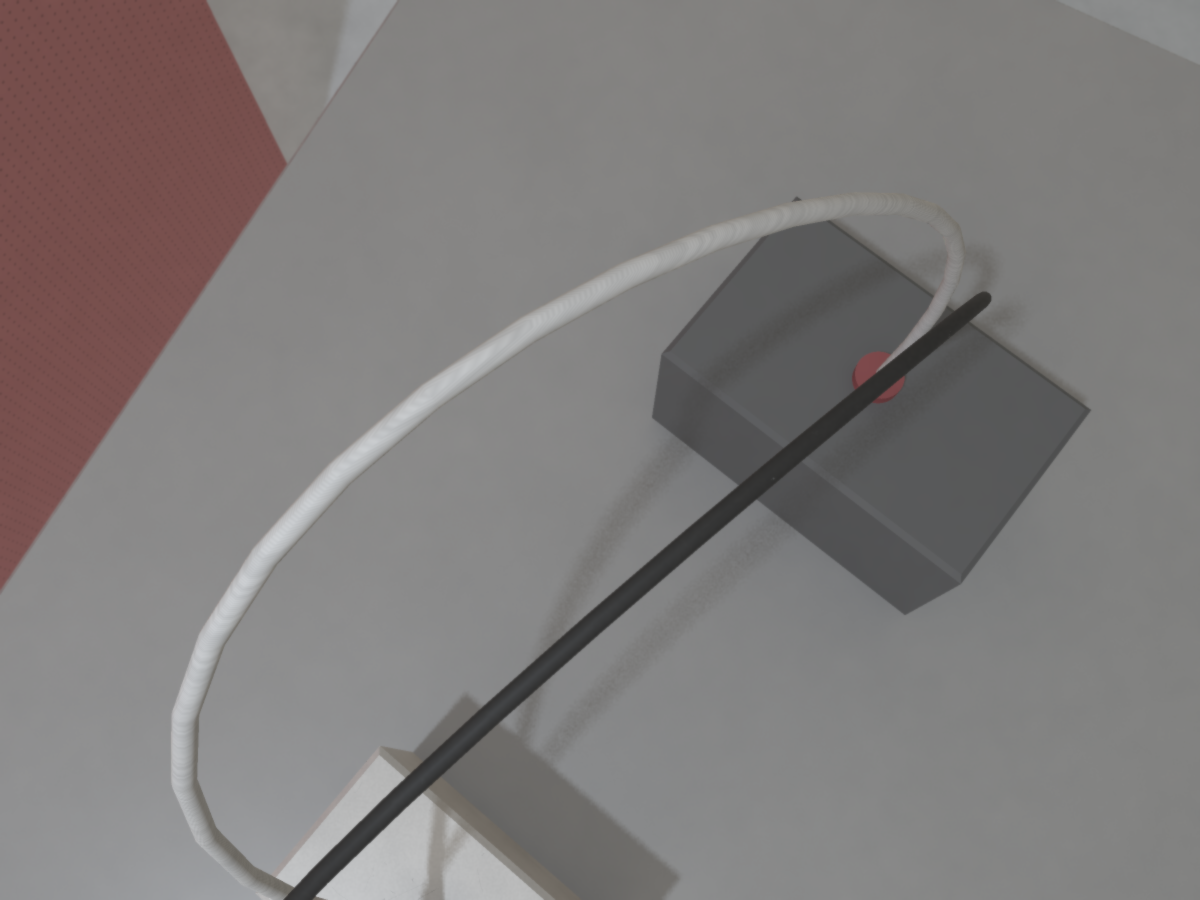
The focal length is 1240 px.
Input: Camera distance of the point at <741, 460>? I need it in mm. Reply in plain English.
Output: About 448 millimeters.
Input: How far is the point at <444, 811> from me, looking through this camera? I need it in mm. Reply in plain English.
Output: About 376 millimeters.
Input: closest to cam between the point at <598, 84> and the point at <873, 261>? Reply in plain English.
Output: The point at <873, 261> is closest.
